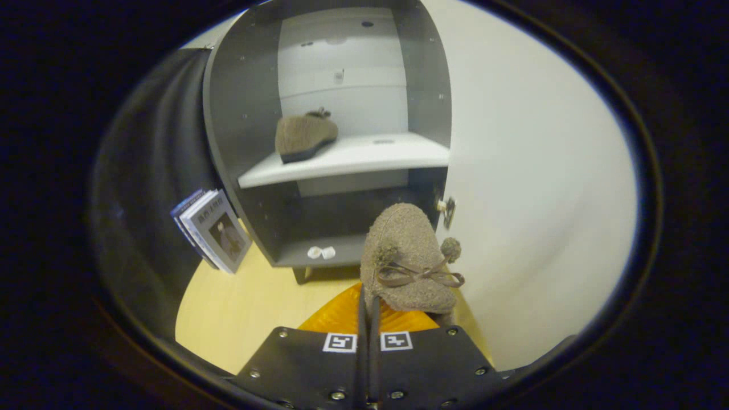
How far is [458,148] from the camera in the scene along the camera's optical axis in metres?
0.226

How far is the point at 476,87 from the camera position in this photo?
0.455ft

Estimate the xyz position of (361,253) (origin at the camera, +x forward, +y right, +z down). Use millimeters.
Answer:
(347, -15, 90)

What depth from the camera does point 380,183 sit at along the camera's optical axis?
58.3cm

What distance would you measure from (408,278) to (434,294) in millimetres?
22

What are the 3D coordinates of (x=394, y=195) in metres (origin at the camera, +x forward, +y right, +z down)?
(0.541, 0.075, -0.056)

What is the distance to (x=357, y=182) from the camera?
1.873 ft

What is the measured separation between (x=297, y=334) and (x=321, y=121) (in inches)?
12.77

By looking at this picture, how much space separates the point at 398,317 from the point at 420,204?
15.88 inches

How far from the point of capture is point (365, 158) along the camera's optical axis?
24.1cm

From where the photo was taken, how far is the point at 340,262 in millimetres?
335

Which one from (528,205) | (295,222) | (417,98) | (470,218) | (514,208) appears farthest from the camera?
(295,222)

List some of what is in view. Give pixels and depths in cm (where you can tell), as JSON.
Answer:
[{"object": "white door", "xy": [541, 171]}, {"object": "open grey shoe cabinet", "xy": [242, 114], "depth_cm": 21.6}, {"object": "brown fuzzy bow-tied slipper", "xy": [407, 256]}]

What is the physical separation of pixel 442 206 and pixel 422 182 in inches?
5.79

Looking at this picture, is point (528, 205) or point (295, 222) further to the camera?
point (295, 222)

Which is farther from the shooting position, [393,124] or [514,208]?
[393,124]

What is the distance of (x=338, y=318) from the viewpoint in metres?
0.088

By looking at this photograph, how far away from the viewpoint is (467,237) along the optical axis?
0.241 m
